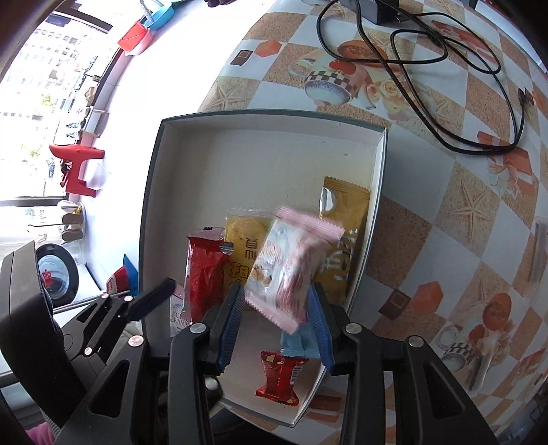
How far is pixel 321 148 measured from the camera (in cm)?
16.4

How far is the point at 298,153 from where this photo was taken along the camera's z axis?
170mm

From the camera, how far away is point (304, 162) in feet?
0.555

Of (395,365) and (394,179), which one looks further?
(394,179)

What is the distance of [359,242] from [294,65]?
0.684 feet

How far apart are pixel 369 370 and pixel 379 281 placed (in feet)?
0.460

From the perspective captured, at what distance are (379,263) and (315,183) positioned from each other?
0.091m

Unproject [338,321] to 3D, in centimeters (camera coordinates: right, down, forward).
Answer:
(2.7, 3.7, 8.0)

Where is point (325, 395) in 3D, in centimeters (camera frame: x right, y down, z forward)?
(5.9, 19.1, 18.8)

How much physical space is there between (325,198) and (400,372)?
0.396 feet

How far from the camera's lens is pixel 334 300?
5.74 inches

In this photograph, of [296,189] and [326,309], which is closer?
[326,309]

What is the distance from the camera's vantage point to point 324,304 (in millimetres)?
92

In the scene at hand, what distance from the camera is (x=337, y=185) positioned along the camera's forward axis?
14.8cm

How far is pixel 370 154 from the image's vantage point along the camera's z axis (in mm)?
157

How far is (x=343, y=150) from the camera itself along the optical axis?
0.161m

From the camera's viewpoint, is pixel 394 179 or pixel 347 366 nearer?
pixel 347 366
